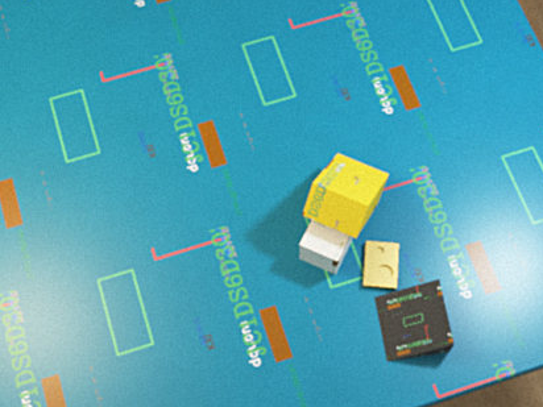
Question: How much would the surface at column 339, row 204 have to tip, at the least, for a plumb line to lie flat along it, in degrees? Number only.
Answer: 41

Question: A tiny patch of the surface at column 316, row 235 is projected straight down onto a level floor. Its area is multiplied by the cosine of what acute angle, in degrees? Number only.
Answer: 0

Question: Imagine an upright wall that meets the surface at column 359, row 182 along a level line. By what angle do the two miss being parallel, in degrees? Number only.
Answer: 49

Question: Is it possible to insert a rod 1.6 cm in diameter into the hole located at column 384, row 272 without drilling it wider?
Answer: yep

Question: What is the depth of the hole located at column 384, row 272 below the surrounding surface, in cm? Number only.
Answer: 0.4

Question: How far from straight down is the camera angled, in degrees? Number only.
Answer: 24

